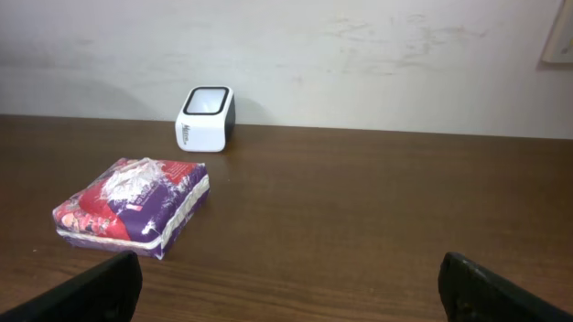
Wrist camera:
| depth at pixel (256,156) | 0.523 meters. |
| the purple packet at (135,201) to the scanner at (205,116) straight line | 0.246 meters. |
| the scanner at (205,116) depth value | 0.522 meters. |
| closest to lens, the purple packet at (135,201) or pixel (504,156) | The purple packet at (135,201). |
